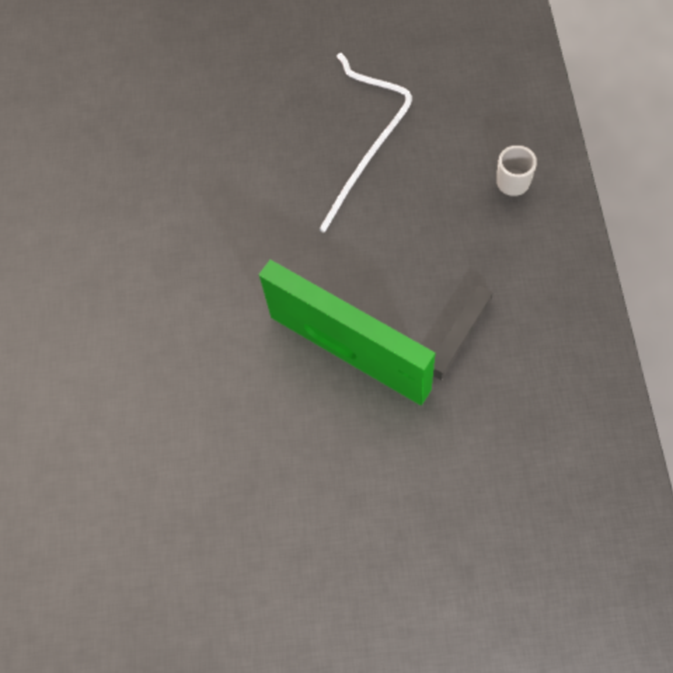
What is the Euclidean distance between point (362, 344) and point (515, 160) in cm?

31.9cm

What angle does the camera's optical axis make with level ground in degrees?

66°

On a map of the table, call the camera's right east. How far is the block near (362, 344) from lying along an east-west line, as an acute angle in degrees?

33°

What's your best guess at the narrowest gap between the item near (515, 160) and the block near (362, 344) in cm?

25.5cm

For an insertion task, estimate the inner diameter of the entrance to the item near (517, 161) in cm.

3.6cm

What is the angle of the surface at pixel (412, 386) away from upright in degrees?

0°

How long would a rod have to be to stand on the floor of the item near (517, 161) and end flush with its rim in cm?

4.0cm

